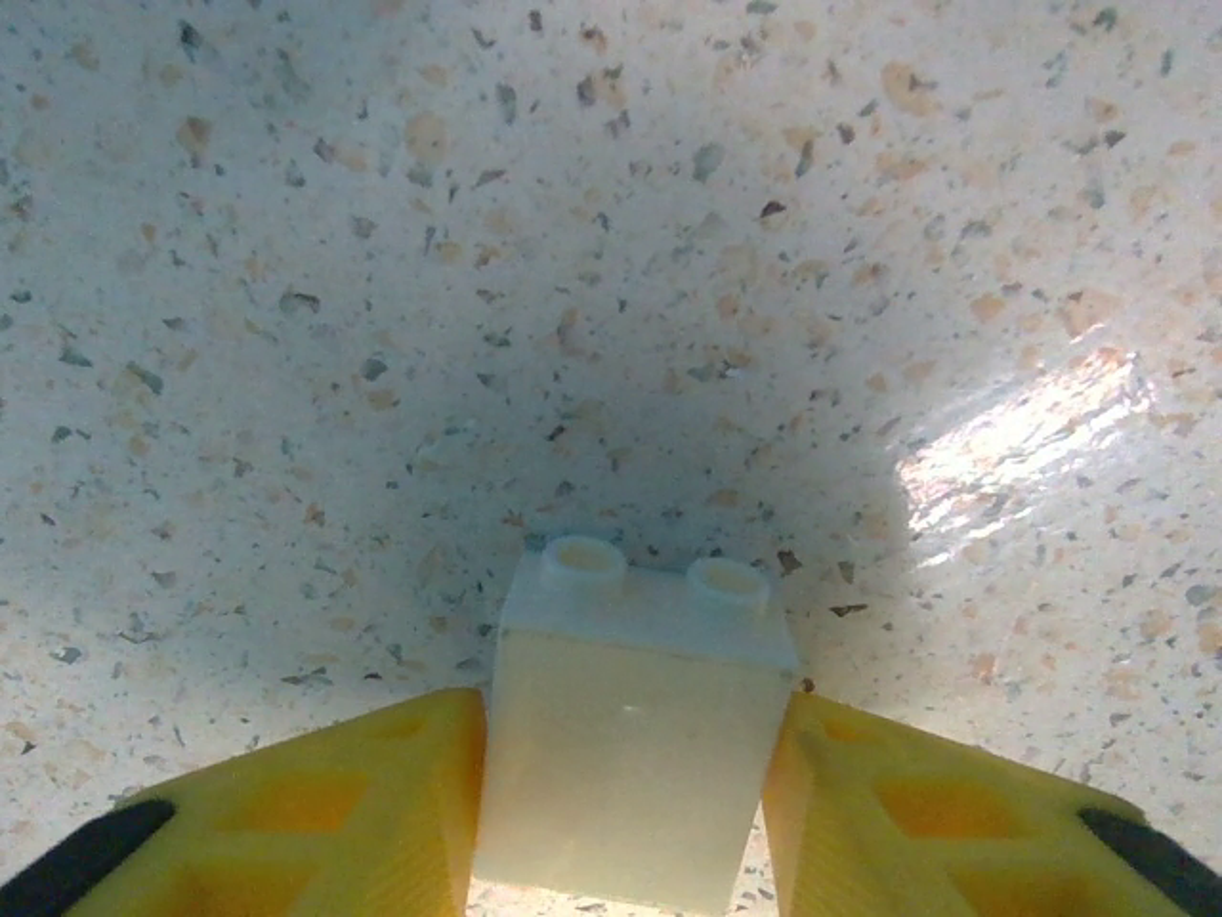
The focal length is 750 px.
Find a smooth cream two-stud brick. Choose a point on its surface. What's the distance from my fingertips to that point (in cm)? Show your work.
Where the fingertips would meet: pixel (621, 730), depth ≈ 9.3 cm
Smooth cream two-stud brick: pixel (640, 726), depth ≈ 8.1 cm
Ahead = object depth - fingertip depth = 8.1 - 9.3 = -1.2 cm
Right of the fingertips ≈ 0.2 cm
Down from the fingertips ≈ -0.5 cm
Straight-line distance = √(ahead² + right² + down²) = √((-1.2)² + 0.2² + (-0.5)²) = 1.3 cm
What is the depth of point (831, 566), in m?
0.089
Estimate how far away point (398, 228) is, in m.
0.078
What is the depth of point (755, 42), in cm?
7.0
